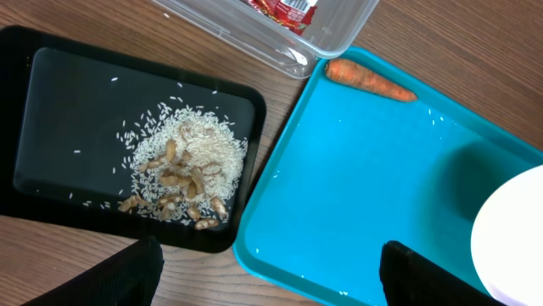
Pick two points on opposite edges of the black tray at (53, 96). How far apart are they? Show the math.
Physical size ≈ 19.8 cm
Edges: (101, 231), (135, 58)
Apparent size = √((135 − 101)² + (231 − 58)²) = 176 px
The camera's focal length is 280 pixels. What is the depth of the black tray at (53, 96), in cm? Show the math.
Depth = focal length × physical size / apparent size = 280 × 19.8 / 176 = 31.5 cm
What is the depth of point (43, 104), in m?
0.302
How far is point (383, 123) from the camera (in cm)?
34.7
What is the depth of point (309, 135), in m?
0.339
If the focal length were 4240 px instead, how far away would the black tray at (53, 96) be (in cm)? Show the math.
Depth = focal length × physical size / apparent size = 4240 × 19.8 / 176 = 477.0 cm
